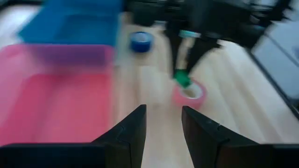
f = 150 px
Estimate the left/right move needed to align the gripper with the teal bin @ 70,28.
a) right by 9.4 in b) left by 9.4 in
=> b) left by 9.4 in
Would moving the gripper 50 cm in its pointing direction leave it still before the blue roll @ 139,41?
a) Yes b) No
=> b) No
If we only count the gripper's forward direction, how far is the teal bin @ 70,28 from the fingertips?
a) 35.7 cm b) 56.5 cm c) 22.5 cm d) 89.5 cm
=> a) 35.7 cm
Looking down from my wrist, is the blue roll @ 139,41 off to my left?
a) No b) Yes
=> b) Yes
